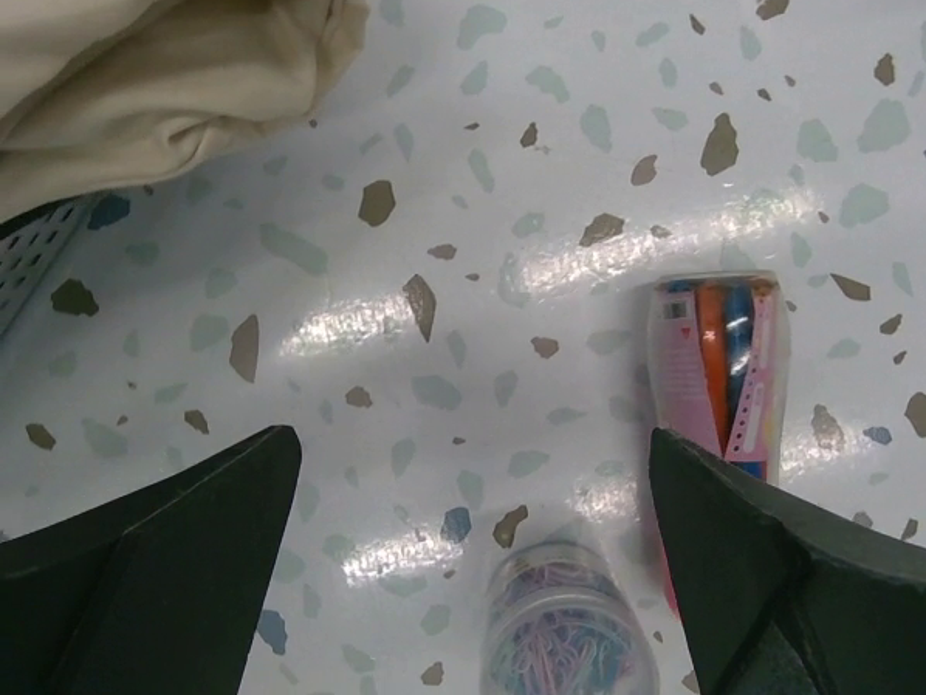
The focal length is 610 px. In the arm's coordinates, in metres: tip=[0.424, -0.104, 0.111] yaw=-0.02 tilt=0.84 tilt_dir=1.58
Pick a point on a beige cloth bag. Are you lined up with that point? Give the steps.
Beige cloth bag: pixel (143, 71)
Where the gripper would land if lowered vertically: (489, 401)
Offset right in the picture ≈ -0.067 m
Offset up in the picture ≈ 0.080 m
Picture right, in the arm's axes = (cos(yaw), sin(yaw)) = (cos(-0.02), sin(-0.02)) = (1.000, -0.020)
Picture up, in the arm's axes = (-sin(yaw), cos(yaw)) = (0.020, 1.000)
Move = offset right · picture right + offset up · picture up = -0.067 · (1.000, -0.020) + 0.080 · (0.020, 1.000) = (-0.065, 0.081) m
Goal = tip + move = (0.424, -0.104) + (-0.065, 0.081) = (0.359, -0.023) m
Distance to move = √((-0.065)² + 0.081²) = 0.104 m
Lined up (within 0.02 m)? 0.104 ≥ 0.02, so no
